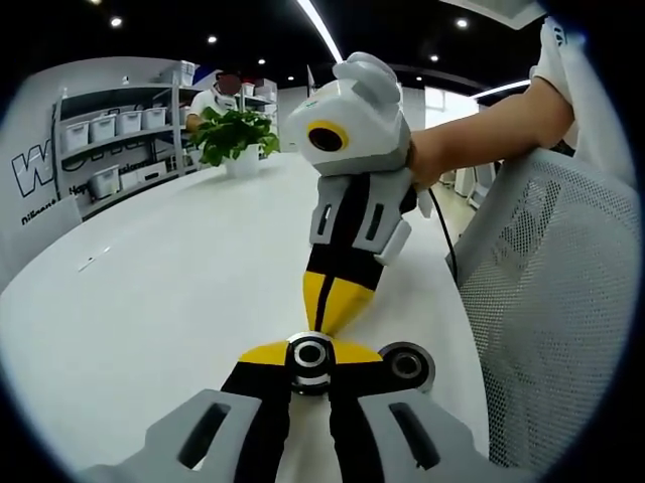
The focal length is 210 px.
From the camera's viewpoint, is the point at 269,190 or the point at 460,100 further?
the point at 460,100

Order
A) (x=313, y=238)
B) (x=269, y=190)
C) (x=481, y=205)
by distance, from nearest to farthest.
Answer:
(x=313, y=238)
(x=481, y=205)
(x=269, y=190)

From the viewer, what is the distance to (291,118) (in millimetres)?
120

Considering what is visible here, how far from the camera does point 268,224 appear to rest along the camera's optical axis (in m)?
0.342

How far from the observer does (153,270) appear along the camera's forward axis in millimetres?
226

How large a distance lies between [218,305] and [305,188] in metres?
0.424

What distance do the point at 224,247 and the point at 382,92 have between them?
264 millimetres

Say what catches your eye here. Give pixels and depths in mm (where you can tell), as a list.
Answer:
- wheel [310, 355]: 120 mm
- mesh chair [555, 301]

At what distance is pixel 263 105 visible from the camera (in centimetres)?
366.8

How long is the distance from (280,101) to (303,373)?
6099 millimetres

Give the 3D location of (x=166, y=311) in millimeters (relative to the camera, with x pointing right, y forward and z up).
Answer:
(-150, 166, -66)

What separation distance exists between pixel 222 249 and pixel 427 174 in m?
0.265

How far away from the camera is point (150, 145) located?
1.865 meters

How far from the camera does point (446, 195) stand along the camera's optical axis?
11.466 feet

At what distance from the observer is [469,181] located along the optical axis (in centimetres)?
310.5

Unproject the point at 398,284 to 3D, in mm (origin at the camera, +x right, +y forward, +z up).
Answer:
(82, 207, -40)

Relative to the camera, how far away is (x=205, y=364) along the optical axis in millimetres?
123

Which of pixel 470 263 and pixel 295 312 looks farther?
pixel 470 263
